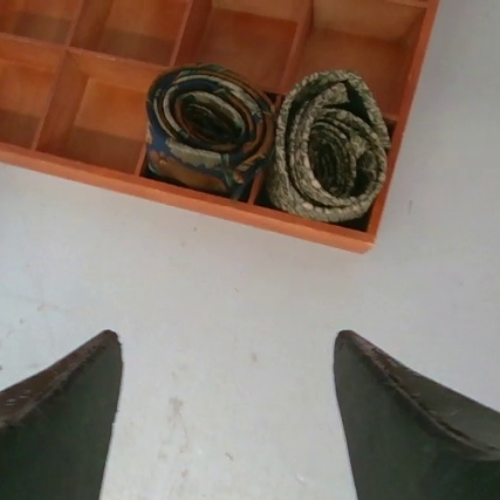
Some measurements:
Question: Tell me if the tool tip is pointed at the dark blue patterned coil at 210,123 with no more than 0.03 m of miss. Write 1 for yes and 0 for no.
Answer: 0

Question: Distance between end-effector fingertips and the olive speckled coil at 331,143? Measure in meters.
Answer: The olive speckled coil at 331,143 sits 0.238 m from the gripper's fingertips.

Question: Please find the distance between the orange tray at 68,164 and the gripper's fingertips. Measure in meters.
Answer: Right now, the orange tray at 68,164 is 0.269 m from the gripper tips.

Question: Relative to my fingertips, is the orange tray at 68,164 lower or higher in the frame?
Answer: The orange tray at 68,164 is higher in the frame.

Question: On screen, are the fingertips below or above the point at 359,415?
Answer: The fingertips appear above the point at 359,415 in the photo.

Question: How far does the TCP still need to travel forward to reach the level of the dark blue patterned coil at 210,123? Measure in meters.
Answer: The axial distance from the jaws to the dark blue patterned coil at 210,123 is 0.225 m.

